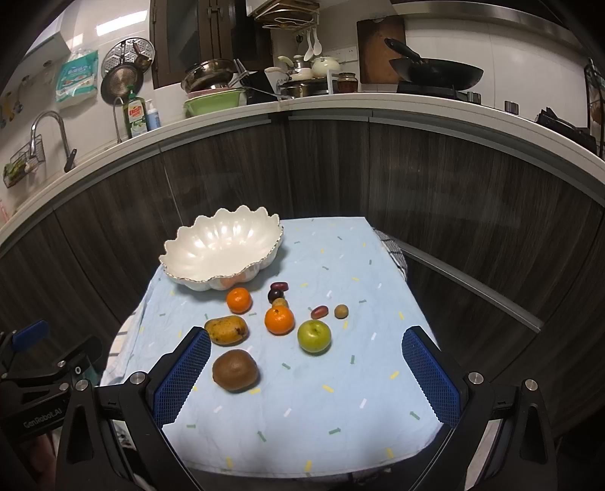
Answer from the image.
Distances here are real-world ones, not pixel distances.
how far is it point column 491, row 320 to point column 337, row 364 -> 17.8 inches.
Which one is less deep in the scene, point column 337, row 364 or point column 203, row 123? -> Point column 337, row 364.
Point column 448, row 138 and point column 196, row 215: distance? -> 29.3 inches.
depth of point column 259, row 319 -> 15.1 inches.
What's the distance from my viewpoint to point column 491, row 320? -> 17.3 inches.
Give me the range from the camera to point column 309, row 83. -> 39.6 inches.
